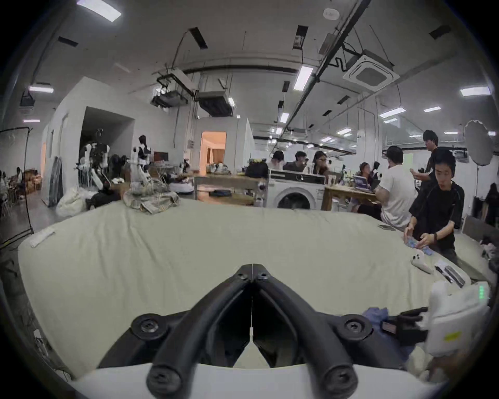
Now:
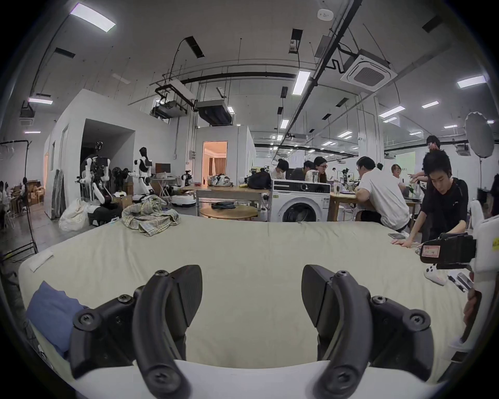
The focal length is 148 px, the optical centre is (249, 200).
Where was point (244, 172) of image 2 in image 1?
[242, 163]
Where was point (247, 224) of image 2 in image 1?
[245, 208]
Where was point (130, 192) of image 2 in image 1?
[128, 179]
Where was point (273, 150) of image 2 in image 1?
[271, 144]
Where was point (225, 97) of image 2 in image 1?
[227, 88]
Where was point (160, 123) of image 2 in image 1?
[160, 112]
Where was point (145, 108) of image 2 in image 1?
[146, 97]
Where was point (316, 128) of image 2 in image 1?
[316, 123]
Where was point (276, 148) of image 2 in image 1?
[275, 141]
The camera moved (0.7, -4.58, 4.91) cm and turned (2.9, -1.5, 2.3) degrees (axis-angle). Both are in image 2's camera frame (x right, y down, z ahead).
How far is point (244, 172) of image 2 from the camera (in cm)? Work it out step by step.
Match in image 1: (242, 163)
Lens distortion: small
Without the rotation = (242, 163) rotated by (-2.9, 1.5, -2.3) degrees = (245, 171)
Shift in x = 245 − 244 = 1 px, too small to triangulate
Depth ≈ 627.6 cm
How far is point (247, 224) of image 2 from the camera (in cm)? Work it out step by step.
Match in image 1: (245, 208)
Lens distortion: small
Without the rotation = (245, 208) rotated by (-2.9, 1.5, -2.3) degrees = (249, 216)
Shift in y = 216 − 224 = -8 px, too small to triangulate
Depth ≈ 93.9 cm
